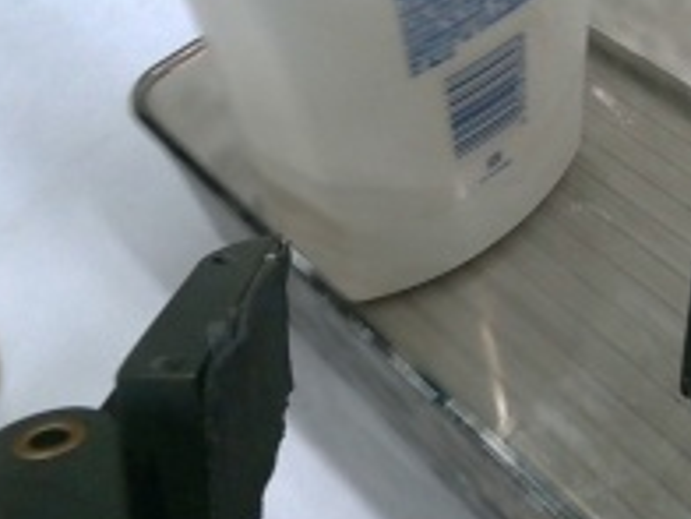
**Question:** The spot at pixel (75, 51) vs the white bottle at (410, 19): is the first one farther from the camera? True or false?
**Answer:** true

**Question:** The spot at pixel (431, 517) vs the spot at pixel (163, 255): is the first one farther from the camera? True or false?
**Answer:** false

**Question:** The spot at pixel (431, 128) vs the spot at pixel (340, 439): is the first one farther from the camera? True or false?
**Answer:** false

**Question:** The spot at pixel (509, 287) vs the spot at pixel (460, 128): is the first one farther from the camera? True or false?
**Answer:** true

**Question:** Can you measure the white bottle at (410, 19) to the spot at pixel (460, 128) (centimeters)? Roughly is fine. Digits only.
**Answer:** 4

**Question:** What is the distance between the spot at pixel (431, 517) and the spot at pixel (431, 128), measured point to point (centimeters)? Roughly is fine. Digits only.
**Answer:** 10

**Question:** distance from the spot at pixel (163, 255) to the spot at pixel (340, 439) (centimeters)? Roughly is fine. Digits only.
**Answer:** 9

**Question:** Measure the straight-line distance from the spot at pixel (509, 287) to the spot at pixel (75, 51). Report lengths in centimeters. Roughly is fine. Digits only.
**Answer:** 20

